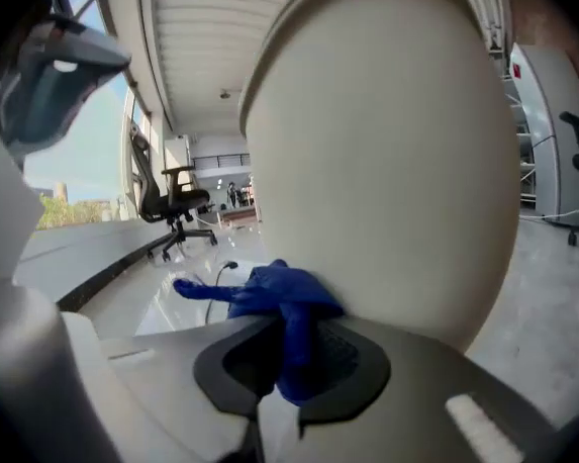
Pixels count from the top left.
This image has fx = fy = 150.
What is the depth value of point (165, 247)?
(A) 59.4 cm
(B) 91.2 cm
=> B
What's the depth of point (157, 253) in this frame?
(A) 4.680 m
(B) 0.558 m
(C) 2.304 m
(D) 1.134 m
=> D
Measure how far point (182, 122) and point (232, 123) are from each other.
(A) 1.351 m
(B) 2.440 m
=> A
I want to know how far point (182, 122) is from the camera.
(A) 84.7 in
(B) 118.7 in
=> B
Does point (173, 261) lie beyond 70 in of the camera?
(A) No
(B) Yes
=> A
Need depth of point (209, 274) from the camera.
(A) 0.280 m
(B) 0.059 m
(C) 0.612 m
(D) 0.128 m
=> C
